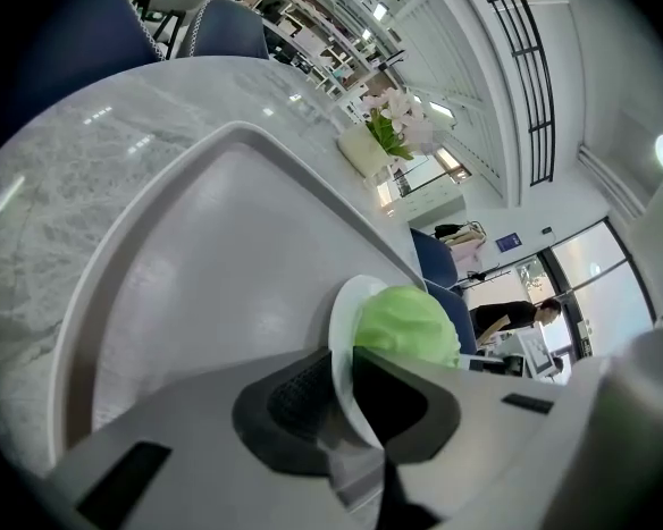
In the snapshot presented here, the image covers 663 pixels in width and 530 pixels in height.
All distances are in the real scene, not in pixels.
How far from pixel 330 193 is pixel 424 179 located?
15.810 ft

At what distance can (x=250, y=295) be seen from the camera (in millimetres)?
98

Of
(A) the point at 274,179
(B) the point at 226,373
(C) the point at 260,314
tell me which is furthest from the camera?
(A) the point at 274,179

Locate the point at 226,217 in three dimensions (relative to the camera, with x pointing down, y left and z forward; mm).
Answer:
(-31, 68, 101)

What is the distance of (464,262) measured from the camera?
7.914ft

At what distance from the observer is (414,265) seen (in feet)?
1.461

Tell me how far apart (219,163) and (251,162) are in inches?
1.15

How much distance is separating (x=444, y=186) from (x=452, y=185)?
0.177 m

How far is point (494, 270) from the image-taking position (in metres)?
2.102

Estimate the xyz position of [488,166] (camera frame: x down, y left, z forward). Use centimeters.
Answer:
(-206.6, -321.1, 243.6)

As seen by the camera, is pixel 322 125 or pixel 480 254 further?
pixel 480 254

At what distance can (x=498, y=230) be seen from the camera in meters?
2.225

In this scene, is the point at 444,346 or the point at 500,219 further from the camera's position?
the point at 500,219

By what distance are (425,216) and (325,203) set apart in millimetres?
3753

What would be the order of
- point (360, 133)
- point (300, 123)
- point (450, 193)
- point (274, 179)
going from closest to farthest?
point (274, 179) → point (300, 123) → point (360, 133) → point (450, 193)

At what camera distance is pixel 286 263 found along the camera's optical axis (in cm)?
12.5

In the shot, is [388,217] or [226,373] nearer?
[226,373]

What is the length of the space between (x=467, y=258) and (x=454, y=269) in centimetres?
243.6

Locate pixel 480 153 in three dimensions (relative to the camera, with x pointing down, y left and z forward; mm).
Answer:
(-2390, -3126, 2499)

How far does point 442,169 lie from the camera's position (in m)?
3.527

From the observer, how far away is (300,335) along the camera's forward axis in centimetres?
11.2

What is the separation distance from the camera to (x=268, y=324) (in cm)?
9.9

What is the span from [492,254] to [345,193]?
3268mm
